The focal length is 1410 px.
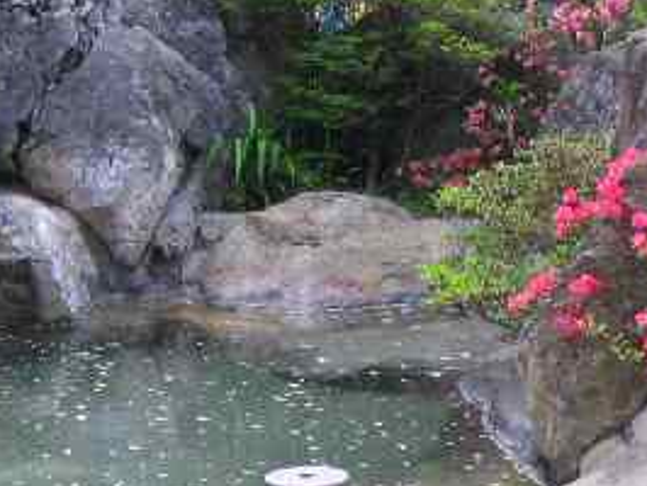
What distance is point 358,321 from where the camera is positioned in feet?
31.7

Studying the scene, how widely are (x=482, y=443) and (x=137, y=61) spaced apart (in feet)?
15.6

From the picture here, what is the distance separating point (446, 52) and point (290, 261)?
7.31ft

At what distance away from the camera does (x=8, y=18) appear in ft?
34.7

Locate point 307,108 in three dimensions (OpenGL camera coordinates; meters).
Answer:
(-0.13, 1.14, -11.88)

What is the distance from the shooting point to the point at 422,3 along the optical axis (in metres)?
11.2

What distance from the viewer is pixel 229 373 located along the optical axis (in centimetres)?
836

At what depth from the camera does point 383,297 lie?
10.00 meters

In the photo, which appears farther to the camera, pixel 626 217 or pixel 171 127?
pixel 171 127

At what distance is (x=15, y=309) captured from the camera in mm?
9420

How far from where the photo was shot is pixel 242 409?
24.9 ft

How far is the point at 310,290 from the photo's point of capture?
1004cm

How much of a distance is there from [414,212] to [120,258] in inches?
103

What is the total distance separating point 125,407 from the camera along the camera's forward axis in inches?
300

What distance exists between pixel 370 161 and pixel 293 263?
7.34 ft

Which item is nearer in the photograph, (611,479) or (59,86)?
(611,479)

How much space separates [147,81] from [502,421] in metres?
4.50

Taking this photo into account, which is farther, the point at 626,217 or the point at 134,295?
the point at 134,295

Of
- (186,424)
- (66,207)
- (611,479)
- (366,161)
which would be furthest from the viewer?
(366,161)

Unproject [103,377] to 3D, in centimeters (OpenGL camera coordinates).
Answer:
(-128, -78, -821)

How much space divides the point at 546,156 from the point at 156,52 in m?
4.16

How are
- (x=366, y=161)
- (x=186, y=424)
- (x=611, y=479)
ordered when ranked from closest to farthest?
(x=611, y=479) → (x=186, y=424) → (x=366, y=161)

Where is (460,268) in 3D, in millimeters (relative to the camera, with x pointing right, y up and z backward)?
(756, -140, -7772)
